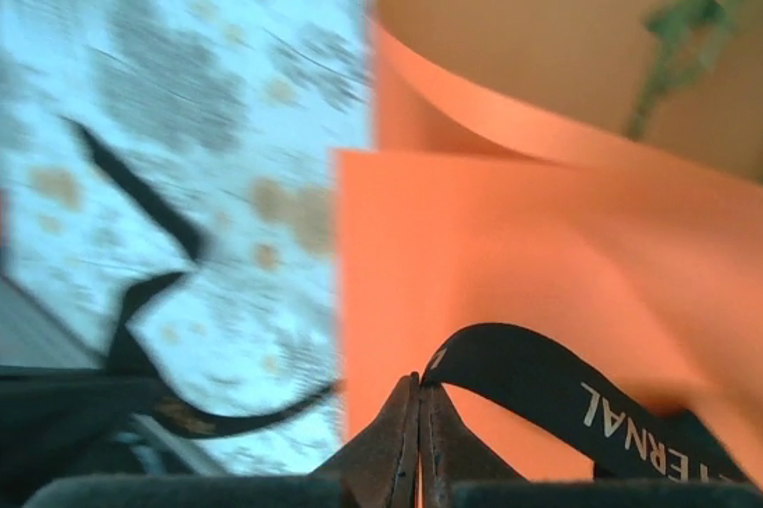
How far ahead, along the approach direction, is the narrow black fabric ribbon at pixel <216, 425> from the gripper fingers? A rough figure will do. That'd be 15 cm.
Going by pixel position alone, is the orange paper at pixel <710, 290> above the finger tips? Yes.
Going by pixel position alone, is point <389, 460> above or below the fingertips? Point <389, 460> appears below the fingertips in the frame.
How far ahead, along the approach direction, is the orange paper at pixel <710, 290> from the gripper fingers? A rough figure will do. That'd be 4 cm.
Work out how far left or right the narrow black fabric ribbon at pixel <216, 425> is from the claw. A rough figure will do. Looks like 18 cm to the left.
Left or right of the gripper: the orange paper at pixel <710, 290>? Should be right.
